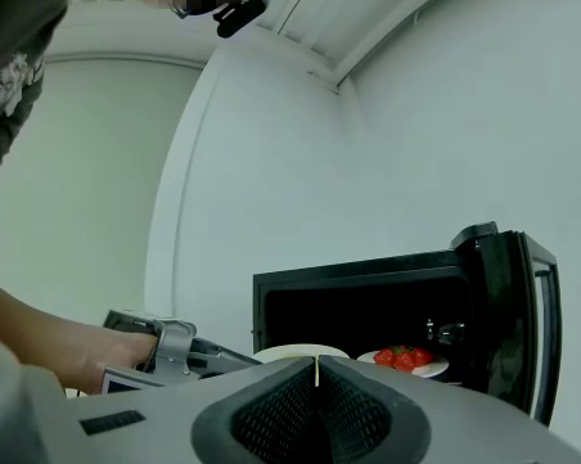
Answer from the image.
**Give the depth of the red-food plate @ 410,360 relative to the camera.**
22 centimetres

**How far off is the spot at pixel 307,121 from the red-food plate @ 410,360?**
137 centimetres

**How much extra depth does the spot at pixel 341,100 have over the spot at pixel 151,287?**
89 centimetres

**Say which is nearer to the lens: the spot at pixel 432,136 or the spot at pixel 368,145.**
the spot at pixel 432,136

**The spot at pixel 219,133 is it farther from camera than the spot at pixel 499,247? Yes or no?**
yes

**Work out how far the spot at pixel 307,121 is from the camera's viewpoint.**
122 centimetres

